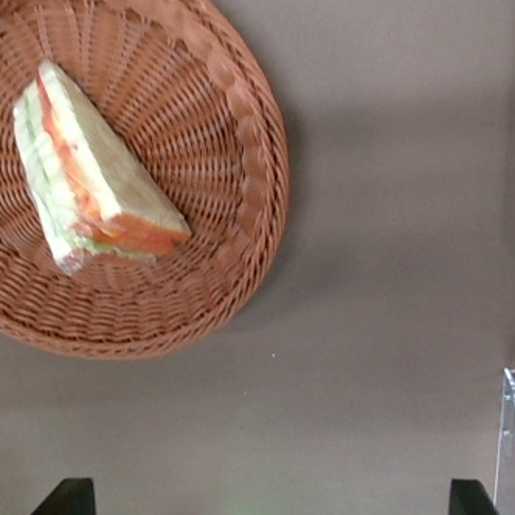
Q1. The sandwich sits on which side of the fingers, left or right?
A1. left

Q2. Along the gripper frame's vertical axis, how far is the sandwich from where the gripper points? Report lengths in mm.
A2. 88 up

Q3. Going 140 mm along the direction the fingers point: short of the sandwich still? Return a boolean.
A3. true

